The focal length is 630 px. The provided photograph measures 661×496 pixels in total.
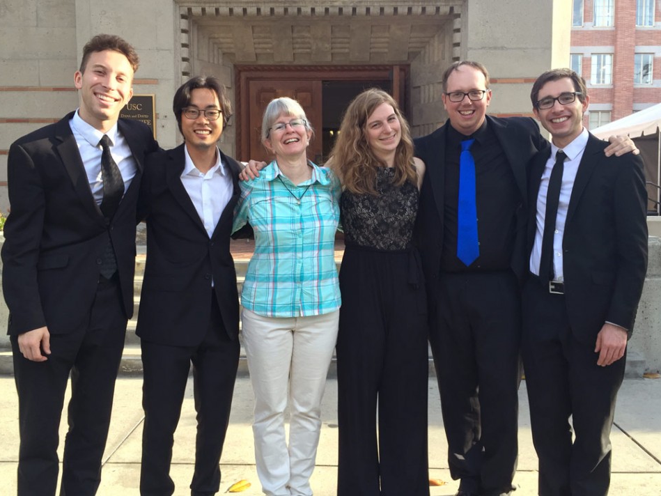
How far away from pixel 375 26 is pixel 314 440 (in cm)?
606

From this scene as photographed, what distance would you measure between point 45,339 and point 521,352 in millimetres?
2363

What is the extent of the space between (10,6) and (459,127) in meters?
7.16

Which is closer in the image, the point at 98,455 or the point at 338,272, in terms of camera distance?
the point at 98,455

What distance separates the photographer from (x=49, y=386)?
297cm

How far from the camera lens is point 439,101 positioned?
26.6 ft

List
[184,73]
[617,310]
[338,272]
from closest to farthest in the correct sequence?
[617,310]
[338,272]
[184,73]

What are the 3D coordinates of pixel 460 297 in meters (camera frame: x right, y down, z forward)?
(0.69, 0.26, 3.37)

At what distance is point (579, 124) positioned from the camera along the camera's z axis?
3216 millimetres

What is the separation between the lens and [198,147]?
3.22 m

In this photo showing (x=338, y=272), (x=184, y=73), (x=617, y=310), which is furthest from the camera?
(x=184, y=73)

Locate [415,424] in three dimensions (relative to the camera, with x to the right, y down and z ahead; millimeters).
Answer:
(453, 942, 3375)

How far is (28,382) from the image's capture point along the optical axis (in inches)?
116

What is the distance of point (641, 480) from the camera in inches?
150

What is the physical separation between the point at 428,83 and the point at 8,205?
594 centimetres

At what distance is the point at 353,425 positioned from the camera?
337cm

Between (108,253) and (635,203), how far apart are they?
255cm

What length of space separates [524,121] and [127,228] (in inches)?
89.3

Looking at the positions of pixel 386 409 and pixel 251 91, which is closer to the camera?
pixel 386 409

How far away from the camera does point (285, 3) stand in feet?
24.6

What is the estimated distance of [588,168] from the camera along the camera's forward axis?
10.2 feet

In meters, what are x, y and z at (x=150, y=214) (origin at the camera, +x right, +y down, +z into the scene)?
(-0.92, -0.17, 3.24)

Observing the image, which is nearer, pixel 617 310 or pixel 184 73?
pixel 617 310
